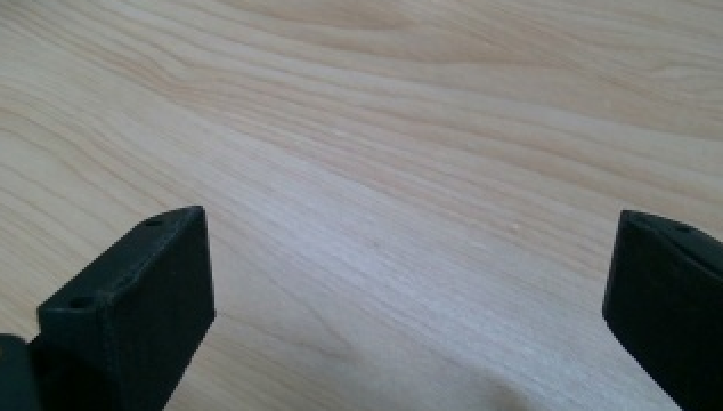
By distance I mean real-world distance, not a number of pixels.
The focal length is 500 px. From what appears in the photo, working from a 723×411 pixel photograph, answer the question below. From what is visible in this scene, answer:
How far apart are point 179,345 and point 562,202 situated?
12.2 cm

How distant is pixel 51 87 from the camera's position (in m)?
0.181

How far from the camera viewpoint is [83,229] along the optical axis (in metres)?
0.147

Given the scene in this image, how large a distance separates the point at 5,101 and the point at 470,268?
17.1 cm

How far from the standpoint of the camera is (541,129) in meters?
0.173

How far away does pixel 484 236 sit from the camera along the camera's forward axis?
0.147m

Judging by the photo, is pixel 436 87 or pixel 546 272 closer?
pixel 546 272

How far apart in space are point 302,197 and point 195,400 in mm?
65

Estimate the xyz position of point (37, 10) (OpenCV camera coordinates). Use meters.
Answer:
(-0.135, -0.081, 0.208)

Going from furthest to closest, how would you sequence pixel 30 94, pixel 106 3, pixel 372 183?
pixel 106 3, pixel 30 94, pixel 372 183

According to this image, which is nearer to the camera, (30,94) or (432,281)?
(432,281)

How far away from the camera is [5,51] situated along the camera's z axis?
7.57 inches

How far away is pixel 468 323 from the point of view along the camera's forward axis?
0.432 feet

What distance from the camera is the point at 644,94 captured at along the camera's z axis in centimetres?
18.4

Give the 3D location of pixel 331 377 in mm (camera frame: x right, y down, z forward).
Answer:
(-7, 43, 123)

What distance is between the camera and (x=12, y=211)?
0.493 ft

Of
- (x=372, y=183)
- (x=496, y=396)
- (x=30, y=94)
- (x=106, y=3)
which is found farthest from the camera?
(x=106, y=3)

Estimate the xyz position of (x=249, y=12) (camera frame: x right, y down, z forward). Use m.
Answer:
(-0.046, -0.080, 0.208)

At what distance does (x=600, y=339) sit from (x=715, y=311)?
0.064 metres

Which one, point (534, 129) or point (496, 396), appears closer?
point (496, 396)

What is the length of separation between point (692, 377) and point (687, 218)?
9.6 centimetres

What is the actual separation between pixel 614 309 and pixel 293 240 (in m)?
0.086

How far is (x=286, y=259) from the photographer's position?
142 mm
